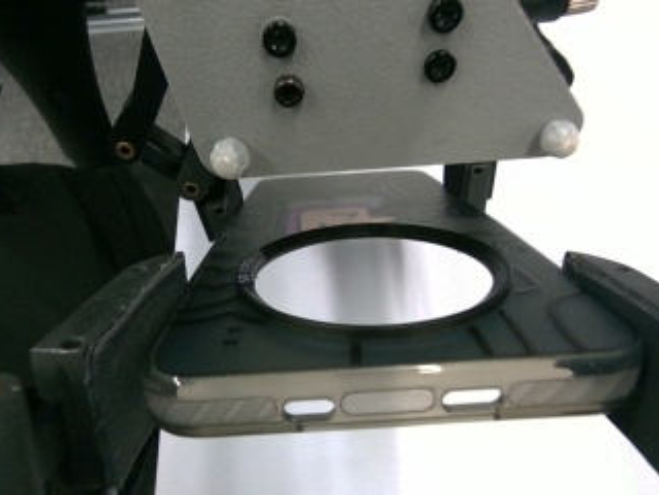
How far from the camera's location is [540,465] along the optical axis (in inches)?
7.55

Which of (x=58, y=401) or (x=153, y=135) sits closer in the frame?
(x=58, y=401)

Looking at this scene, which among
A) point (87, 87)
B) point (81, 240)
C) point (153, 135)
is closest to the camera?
point (153, 135)

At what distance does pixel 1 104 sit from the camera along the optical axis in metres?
1.150

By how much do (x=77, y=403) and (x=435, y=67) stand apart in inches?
3.94

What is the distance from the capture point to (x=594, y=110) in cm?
27.1

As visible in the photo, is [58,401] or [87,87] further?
[87,87]

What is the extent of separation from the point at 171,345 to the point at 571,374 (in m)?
0.064

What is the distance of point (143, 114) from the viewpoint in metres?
0.135

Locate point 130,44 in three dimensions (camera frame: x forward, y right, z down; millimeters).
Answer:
(1190, -529, -542)

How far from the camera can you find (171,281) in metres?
0.087

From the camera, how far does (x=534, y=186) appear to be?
25.0 cm

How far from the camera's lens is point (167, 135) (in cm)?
14.1

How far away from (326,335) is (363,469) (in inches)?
5.69

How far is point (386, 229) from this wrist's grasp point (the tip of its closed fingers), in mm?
23

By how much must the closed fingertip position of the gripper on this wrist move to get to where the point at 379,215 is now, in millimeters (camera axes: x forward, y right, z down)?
(27, 6, -16)

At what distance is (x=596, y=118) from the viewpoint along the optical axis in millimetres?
269

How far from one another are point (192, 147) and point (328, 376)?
93mm

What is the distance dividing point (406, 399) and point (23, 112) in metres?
1.379

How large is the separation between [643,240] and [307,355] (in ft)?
0.779

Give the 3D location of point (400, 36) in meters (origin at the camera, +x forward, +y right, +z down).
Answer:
(0.104, 0.017, -0.049)

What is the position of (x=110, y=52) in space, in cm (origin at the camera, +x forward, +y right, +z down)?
(118.0, -57.9, -51.5)

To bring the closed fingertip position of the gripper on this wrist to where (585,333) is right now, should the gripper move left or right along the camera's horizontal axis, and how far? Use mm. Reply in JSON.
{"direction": "right", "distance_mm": 33}

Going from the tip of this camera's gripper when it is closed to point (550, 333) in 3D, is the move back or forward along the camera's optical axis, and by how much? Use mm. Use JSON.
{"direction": "back", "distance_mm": 38}

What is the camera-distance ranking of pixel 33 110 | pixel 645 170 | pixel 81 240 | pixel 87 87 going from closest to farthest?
pixel 645 170 < pixel 81 240 < pixel 87 87 < pixel 33 110

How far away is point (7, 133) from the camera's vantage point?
3.640 feet

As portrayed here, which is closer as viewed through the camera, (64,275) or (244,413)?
(244,413)
